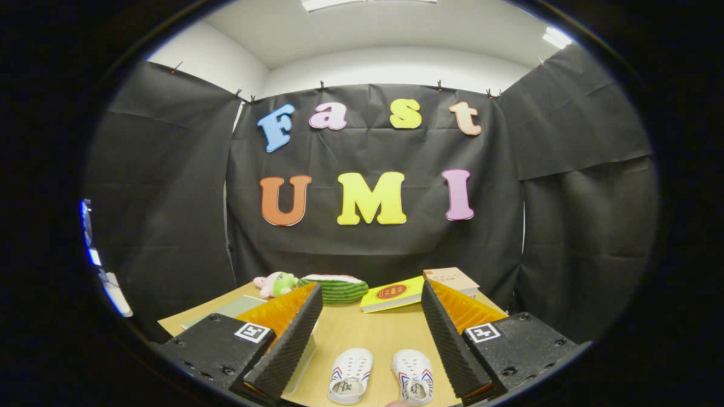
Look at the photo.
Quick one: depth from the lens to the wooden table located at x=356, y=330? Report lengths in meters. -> ~0.507 meters
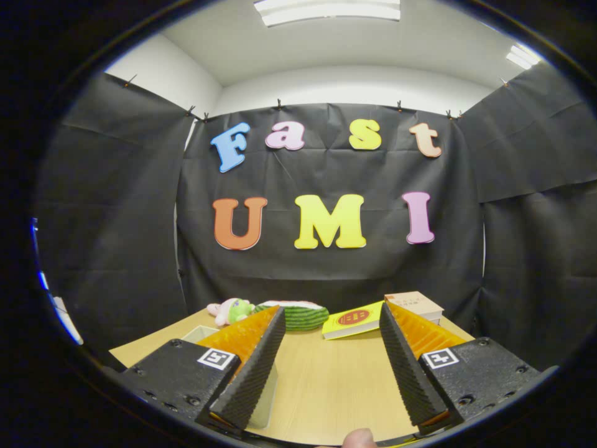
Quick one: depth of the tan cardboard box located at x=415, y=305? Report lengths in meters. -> ~0.589 meters
